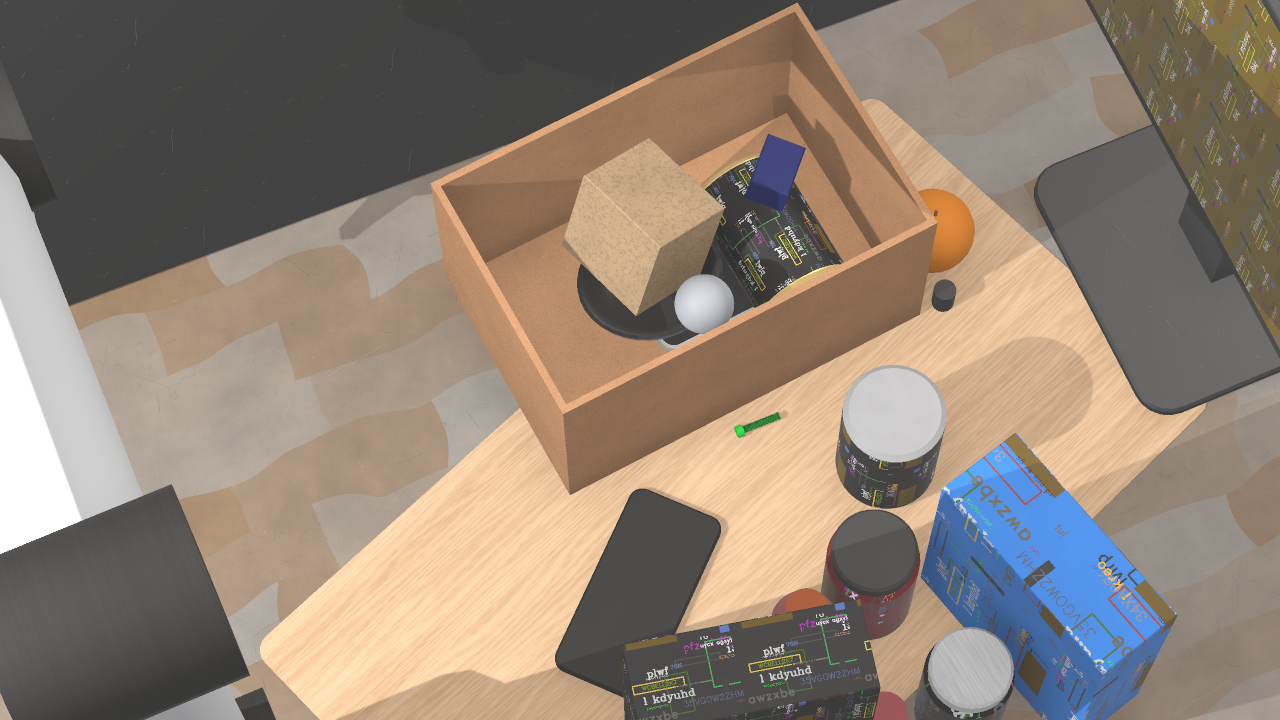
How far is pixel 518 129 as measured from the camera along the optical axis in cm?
282.5

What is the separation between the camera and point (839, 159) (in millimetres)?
2386

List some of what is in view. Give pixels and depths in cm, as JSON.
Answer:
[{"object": "block", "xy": [775, 172], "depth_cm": 232.9}, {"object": "jar", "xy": [873, 568], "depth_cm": 221.0}]

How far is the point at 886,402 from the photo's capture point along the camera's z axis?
2260 mm

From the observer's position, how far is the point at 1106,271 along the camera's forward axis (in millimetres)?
2405

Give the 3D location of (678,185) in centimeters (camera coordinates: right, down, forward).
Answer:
(2.8, -12.5, 227.6)

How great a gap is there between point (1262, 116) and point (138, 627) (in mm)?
951

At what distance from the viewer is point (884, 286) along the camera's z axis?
2306mm

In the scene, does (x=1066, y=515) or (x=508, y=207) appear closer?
(x=1066, y=515)

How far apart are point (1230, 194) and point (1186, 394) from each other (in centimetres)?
18.3

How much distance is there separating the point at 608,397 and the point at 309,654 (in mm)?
304

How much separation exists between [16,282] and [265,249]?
0.729 m

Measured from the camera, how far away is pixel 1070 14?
2.498 m

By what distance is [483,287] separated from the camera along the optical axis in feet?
7.417

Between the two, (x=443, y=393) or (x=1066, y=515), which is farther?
(x=443, y=393)

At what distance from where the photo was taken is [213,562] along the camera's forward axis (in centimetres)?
233.7

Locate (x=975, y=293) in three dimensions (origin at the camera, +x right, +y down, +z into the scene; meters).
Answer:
(0.254, -0.050, 2.410)

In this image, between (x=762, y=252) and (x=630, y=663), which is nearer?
(x=630, y=663)
